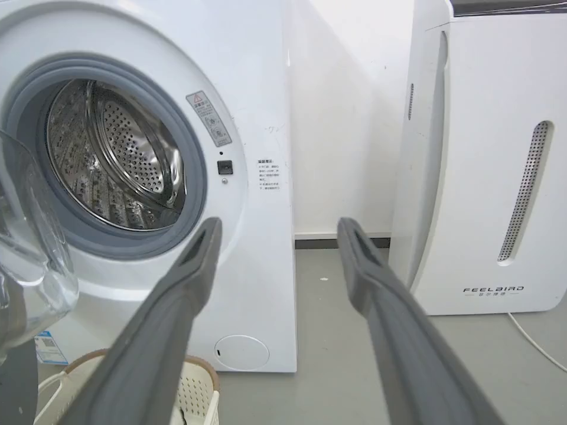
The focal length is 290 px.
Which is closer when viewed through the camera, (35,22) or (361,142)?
(35,22)

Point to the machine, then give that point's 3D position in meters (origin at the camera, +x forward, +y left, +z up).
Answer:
(263, 266), at (0.494, 0.034, -0.092)

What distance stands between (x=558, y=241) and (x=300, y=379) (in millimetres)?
634

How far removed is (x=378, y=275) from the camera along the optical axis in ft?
0.283

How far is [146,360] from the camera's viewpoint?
63 mm

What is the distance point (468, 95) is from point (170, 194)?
750mm

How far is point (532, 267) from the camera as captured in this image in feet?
2.169

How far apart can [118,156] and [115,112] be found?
12.3cm

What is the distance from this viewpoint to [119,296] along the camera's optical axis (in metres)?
0.542

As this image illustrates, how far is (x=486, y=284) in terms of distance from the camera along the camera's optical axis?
0.696 m

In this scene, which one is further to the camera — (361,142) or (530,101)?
(361,142)

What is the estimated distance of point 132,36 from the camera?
0.363m

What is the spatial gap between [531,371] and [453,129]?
1.811 ft

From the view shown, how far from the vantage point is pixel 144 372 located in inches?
2.41

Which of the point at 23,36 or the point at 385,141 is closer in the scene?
the point at 23,36

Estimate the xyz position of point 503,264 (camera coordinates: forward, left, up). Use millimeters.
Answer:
(660, -498, -117)

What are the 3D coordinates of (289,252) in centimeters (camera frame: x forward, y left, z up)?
(48.0, -1.0, -6.6)

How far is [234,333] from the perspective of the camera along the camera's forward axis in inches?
22.49
